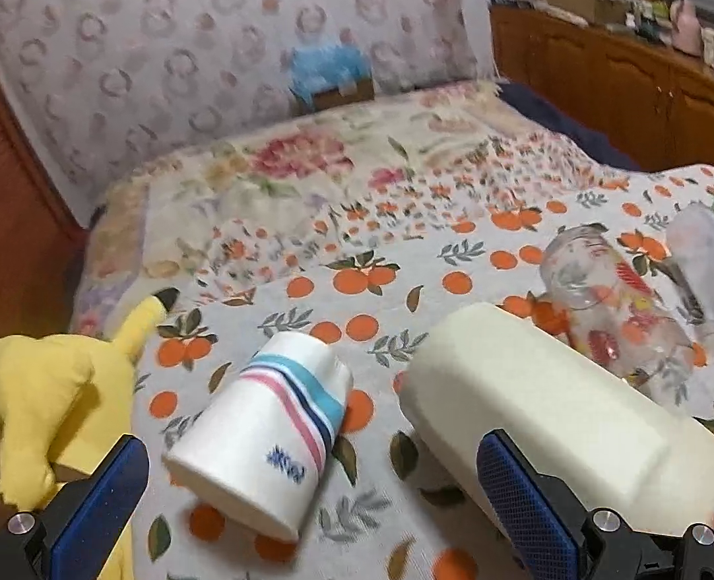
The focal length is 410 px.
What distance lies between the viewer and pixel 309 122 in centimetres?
122.7

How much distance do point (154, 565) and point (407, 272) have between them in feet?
0.813

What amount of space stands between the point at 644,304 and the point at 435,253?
0.162 metres

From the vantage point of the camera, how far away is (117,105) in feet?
5.003

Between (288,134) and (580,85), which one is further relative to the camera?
(580,85)

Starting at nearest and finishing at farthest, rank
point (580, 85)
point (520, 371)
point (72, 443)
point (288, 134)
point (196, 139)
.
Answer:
1. point (520, 371)
2. point (72, 443)
3. point (288, 134)
4. point (580, 85)
5. point (196, 139)

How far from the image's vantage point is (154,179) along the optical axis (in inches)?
41.89

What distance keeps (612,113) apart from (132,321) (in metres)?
1.810

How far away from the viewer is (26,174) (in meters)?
0.759

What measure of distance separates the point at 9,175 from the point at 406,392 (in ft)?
3.434

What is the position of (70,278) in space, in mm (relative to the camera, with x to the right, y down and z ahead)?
(-738, -45, 867)

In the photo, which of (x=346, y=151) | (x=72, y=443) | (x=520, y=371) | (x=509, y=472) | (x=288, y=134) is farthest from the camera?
(x=288, y=134)

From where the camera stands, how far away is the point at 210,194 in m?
0.981

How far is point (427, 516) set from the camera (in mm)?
169

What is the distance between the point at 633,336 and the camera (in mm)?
157

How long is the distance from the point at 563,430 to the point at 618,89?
1742 millimetres

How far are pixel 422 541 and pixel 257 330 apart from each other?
173 mm

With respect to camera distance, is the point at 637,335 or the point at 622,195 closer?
the point at 637,335

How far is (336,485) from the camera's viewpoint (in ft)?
0.612

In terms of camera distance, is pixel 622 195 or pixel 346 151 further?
pixel 346 151

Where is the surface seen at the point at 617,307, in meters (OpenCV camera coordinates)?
(0.130, 0.006, 0.171)

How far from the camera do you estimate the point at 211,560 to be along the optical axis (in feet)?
0.527

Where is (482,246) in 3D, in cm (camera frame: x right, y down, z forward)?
(9.6, -3.4, 29.7)
